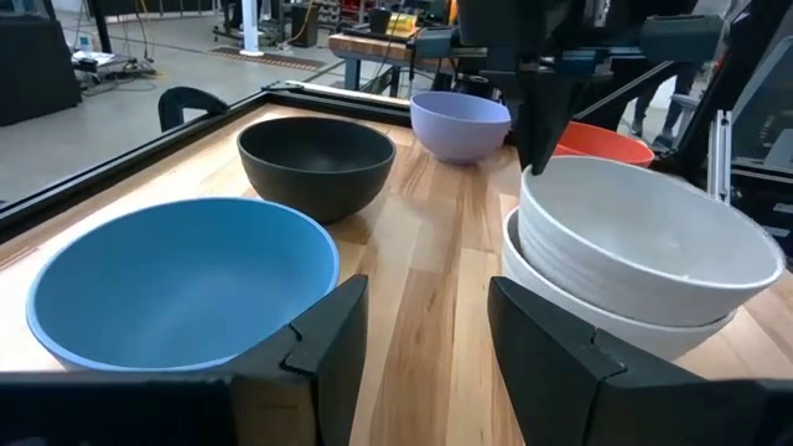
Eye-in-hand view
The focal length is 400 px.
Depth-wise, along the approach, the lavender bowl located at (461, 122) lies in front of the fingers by 42.4 centimeters.
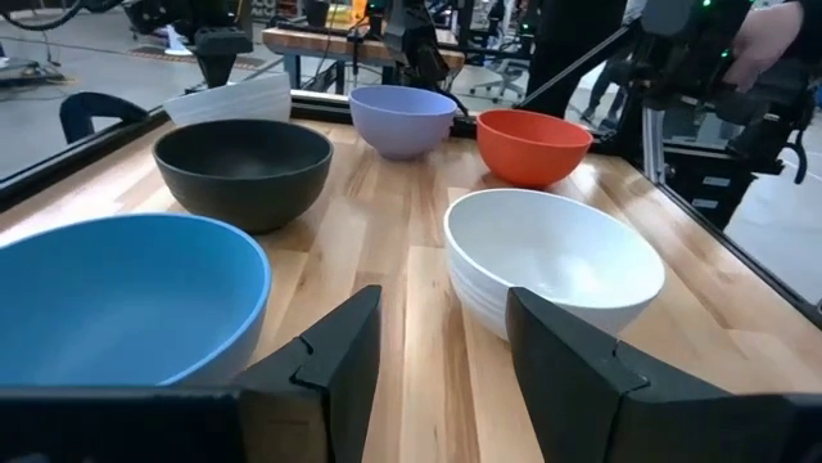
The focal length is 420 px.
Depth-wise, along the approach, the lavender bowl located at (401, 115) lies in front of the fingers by 42.8 centimeters.
